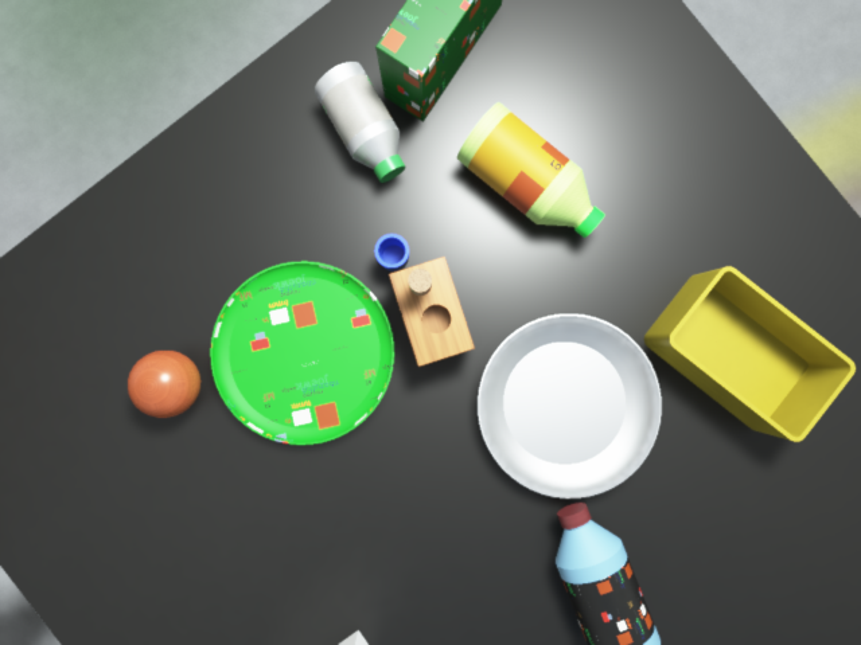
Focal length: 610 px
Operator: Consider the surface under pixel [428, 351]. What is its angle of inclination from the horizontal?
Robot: 0°
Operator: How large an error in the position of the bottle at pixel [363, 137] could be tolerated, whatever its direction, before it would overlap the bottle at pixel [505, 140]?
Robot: 5.2 cm
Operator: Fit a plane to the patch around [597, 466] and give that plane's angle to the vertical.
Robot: 65°
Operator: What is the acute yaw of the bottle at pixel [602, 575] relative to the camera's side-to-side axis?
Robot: 69°
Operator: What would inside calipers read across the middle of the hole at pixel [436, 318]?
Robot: 2.8 cm
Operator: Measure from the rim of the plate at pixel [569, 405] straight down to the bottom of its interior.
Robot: 2.3 cm
